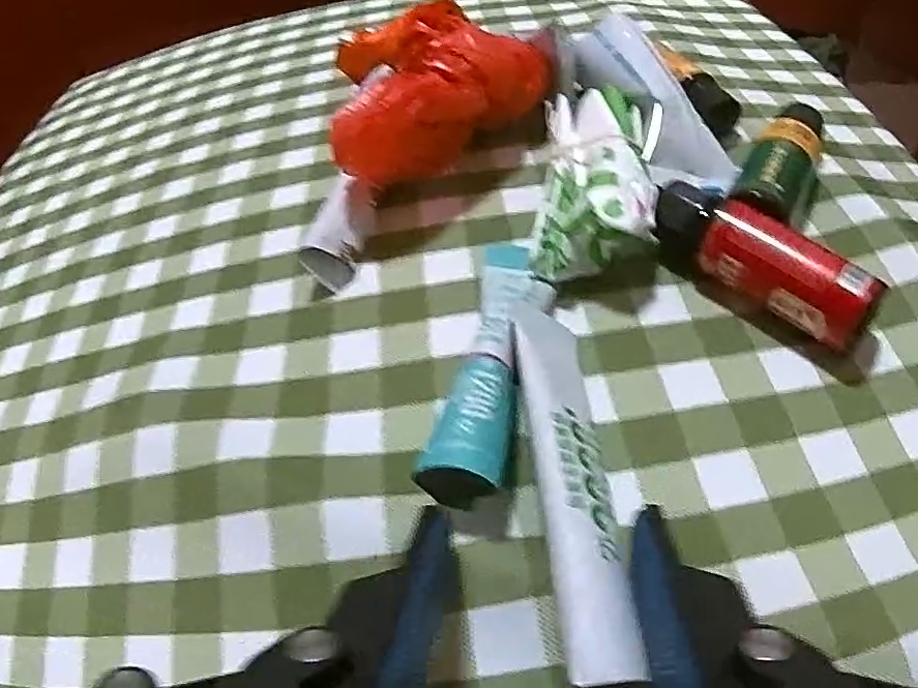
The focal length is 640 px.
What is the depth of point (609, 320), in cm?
17.4
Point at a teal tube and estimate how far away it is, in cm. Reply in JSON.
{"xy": [459, 468], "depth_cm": 12.2}
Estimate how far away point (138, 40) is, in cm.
101.9
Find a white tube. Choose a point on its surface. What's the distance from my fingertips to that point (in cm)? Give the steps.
Where the fingertips would meet: pixel (543, 535), depth ≈ 13.1 cm
White tube: pixel (580, 524), depth ≈ 11.6 cm
Forward = object depth - fingertip depth = 11.6 - 13.1 = -1.5 cm
Right of the fingertips ≈ 0.7 cm
Down from the fingertips ≈ -0.6 cm
Straight-line distance = sqrt(forward^2 + right^2 + down^2) = sqrt((-1.5)^2 + 0.7^2 + (-0.6)^2) = 1.8 cm
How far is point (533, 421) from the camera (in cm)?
13.3
